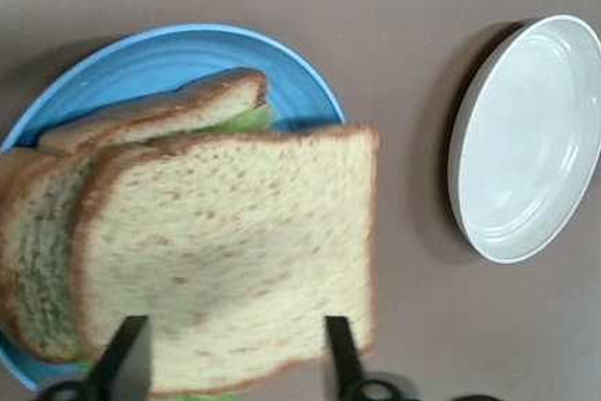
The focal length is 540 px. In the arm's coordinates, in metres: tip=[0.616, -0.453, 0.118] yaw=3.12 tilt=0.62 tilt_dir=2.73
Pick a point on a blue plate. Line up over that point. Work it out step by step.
Blue plate: pixel (159, 60)
Going straight down, the gripper lands at: (162, 262)
Offset right in the image ≈ 0.029 m
Offset up in the image ≈ 0.068 m
Image right, in the arm's axes = (cos(yaw), sin(yaw)) = (cos(3.12), sin(3.12)) = (-1.000, 0.022)
Image up, in the arm's axes = (-sin(yaw), cos(yaw)) = (-0.022, -1.000)
Move = offset right × image right + offset up × image up = 0.029 × (-1.000, 0.022) + 0.068 × (-0.022, -1.000) = (-0.030, -0.067) m
Goal = tip + move = (0.616, -0.453) + (-0.030, -0.067) = (0.586, -0.520) m
Distance to move = √((-0.030)² + (-0.067)²) = 0.073 m
Lined up to begin with (within 0.02 m)? 0.073 ≥ 0.02, so no
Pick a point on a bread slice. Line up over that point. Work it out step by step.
Bread slice: pixel (233, 237)
Going straight down, the gripper lands at: (162, 262)
Offset right in the image ≈ 0.032 m
Offset up in the image ≈ 0.001 m
Image right, in the arm's axes = (cos(yaw), sin(yaw)) = (cos(3.12), sin(3.12)) = (-1.000, 0.022)
Image up, in the arm's axes = (-sin(yaw), cos(yaw)) = (-0.022, -1.000)
Move = offset right × image right + offset up × image up = 0.032 × (-1.000, 0.022) + 0.001 × (-0.022, -1.000) = (-0.032, 0.000) m
Goal = tip + move = (0.616, -0.453) + (-0.032, 0.000) = (0.584, -0.453) m
Distance to move = √((-0.032)² + 0.000²) = 0.032 m
Lined up to begin with (within 0.02 m)? 0.032 ≥ 0.02, so no
